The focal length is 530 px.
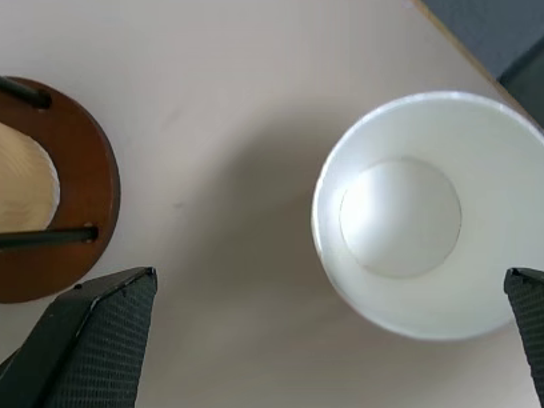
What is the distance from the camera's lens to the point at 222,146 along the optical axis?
0.247 m

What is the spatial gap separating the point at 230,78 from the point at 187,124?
29 millimetres

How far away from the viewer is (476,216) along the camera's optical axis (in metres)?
0.218

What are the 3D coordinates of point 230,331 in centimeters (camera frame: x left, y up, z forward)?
(2.0, -6.0, 24.5)

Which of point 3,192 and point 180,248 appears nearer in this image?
point 3,192

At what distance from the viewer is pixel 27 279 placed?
24.7 cm

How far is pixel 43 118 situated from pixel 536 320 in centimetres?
22.4

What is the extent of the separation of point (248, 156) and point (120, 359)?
0.558 ft

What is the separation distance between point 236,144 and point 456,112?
0.108m

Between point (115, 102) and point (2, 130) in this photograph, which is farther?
point (115, 102)

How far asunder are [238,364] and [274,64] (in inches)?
5.56

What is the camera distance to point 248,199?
0.246 metres

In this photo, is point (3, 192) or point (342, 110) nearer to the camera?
point (3, 192)

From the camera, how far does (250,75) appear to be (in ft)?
0.811

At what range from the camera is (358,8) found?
0.804 ft

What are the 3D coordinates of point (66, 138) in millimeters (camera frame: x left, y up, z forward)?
(95, 30, 244)

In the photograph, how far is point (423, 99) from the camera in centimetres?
15.7

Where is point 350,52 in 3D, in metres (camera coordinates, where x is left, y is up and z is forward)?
(-0.036, 0.069, 0.244)

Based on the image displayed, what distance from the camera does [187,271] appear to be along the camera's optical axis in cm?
24.8

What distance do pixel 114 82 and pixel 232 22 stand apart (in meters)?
0.062

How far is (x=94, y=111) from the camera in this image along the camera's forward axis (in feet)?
0.828
